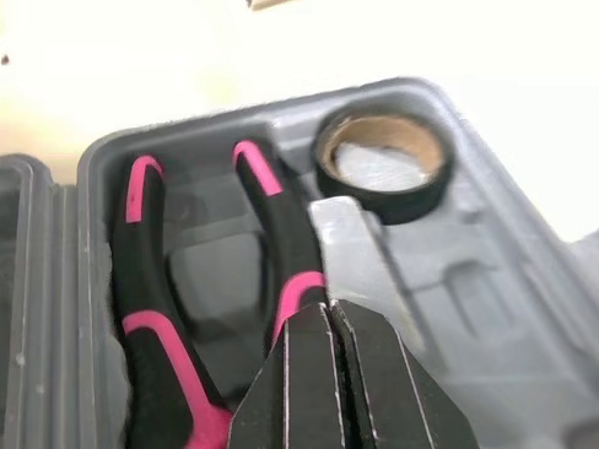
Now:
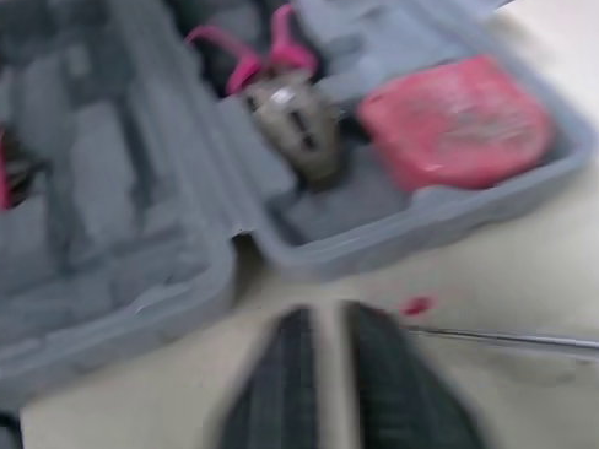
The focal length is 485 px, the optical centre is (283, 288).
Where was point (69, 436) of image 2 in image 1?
out of view
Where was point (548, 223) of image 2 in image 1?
out of view
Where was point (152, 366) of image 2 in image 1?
out of view
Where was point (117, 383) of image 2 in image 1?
out of view
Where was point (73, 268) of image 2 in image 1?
out of view
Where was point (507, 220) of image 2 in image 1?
out of view
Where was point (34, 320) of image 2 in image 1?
out of view
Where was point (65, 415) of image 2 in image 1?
out of view
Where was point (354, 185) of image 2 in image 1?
out of view
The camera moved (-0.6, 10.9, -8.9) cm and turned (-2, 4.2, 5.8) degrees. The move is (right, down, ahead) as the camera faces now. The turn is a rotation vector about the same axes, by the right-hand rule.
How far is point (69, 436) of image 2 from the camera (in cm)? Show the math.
In image 1: out of view, so can't triangulate
Depth by eye ≈ 13.7 cm
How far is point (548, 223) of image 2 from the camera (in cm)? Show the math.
In image 1: out of view, so can't triangulate
Depth by eye ≈ 16.7 cm
